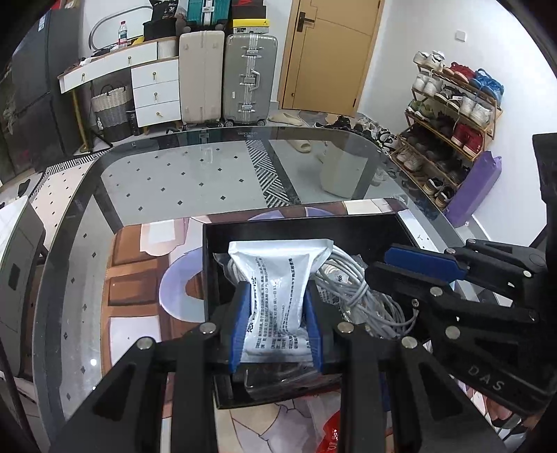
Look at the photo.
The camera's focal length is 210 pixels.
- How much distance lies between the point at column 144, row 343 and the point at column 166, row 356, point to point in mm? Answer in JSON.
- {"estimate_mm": 10}
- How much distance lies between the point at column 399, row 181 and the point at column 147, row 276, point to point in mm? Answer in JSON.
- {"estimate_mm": 493}
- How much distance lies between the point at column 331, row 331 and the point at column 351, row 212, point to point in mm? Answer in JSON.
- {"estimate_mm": 234}
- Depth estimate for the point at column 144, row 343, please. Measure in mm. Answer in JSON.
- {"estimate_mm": 61}
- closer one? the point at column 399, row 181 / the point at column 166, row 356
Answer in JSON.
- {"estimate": "point at column 166, row 356"}
